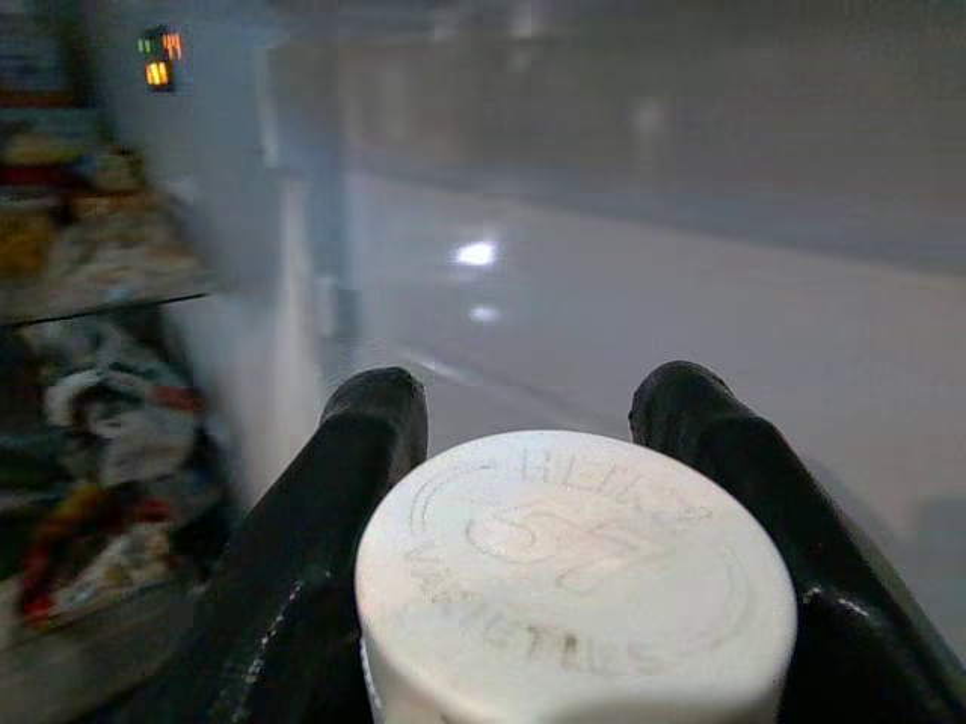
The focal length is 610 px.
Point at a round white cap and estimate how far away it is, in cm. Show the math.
Position in the image: (551, 576)
Endpoints: (356, 577), (787, 577)
Size in pixels = 787 - 356 = 431 px
Physical size: about 4.0 cm
Distance = focal length * physical size / size in pixels = 610 * 4.0 / 431 = 5.7 cm
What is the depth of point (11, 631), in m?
0.484
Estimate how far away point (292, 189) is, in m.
0.371
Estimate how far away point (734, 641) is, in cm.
5.1
